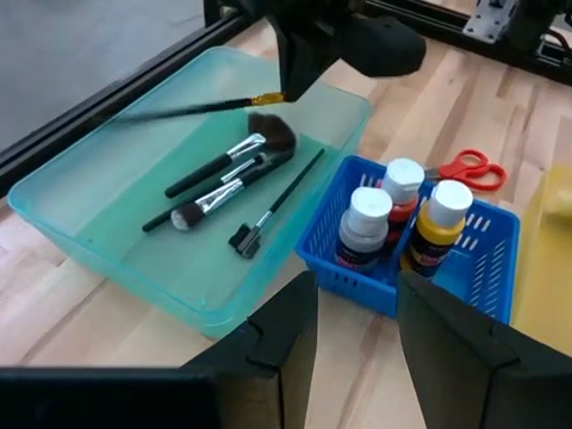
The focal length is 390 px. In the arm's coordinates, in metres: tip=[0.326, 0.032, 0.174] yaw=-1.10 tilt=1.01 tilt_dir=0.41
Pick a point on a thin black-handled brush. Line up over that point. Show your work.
Thin black-handled brush: at (197, 110)
Going straight down, the gripper lands at: (310, 420)
Offset right in the image ≈ -0.132 m
Offset up in the image ≈ 0.296 m
Image right, in the arm's axes = (cos(yaw), sin(yaw)) = (cos(-1.10), sin(-1.10)) = (0.454, -0.891)
Image up, in the arm's axes = (-sin(yaw), cos(yaw)) = (0.891, 0.454)
Move = offset right · image right + offset up · image up = -0.132 · (0.454, -0.891) + 0.296 · (0.891, 0.454) = (0.204, 0.252) m
Goal = tip + move = (0.326, 0.032) + (0.204, 0.252) = (0.530, 0.284) m
Length of the move = √(0.204² + 0.252²) = 0.324 m
Lined up before moving (within 0.02 m)? 0.324 ≥ 0.02, so no
